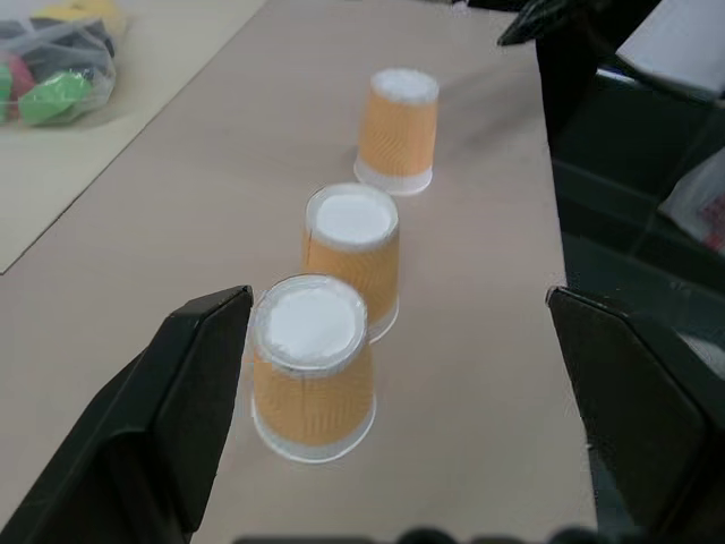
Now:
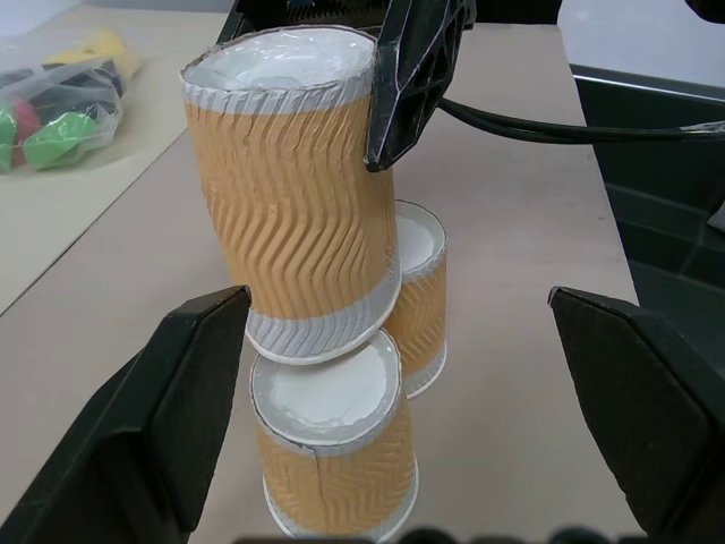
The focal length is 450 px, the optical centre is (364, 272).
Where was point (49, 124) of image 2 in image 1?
[45, 83]
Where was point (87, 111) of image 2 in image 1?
[84, 74]
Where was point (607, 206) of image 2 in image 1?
[552, 195]
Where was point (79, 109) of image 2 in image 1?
[76, 71]
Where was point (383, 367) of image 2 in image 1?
[353, 316]
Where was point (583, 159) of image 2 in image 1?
[538, 150]
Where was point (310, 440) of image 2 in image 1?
[297, 365]
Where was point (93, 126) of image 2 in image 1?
[89, 88]
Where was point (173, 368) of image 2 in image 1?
on the gripper
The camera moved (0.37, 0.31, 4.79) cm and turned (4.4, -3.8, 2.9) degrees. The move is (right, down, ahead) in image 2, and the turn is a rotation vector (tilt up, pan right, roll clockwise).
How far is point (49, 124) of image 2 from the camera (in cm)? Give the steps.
Match in image 1: (45, 83)
Lens distortion: small
Corrected for the turn = (45, 83) rotated by (-4.4, 3.8, -2.9) degrees = (88, 144)
Parallax in x = 88 - 49 = 39 px
Pixels from centre = 88 - 364 = -276 px
Depth = (focal length × move right - pixels from centre × move ahead) / parallax = (450 × 0.37 - (-276) × 4.79) / 39 = (166.5 - (-1322.04)) / 39 = 1488.54 / 39 = 38.2 cm
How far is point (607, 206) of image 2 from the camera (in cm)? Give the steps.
Match in image 1: (552, 195)
Lens distortion: small
Corrected for the turn = (552, 195) rotated by (-4.4, 3.8, -2.9) degrees = (582, 218)
Parallax in x = 582 - 607 = -25 px
Pixels from centre = 582 - 364 = 218 px
Depth = (focal length × move right - pixels from centre × move ahead) / parallax = (450 × 0.37 - 218 × 4.79) / (-25) = (166.5 - 1044.22) / (-25) = -877.72 / (-25) = 35.1 cm
